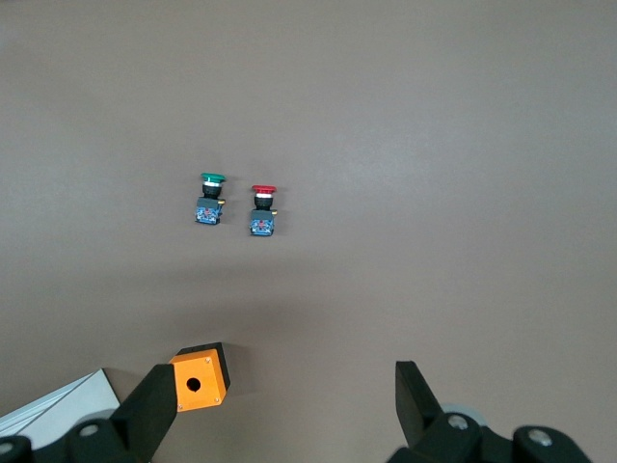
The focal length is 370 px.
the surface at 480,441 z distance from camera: 0.098 meters
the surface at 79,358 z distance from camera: 0.635 meters
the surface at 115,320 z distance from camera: 0.628 meters
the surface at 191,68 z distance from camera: 0.592 meters
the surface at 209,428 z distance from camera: 0.641 meters
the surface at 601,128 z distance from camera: 0.583 meters
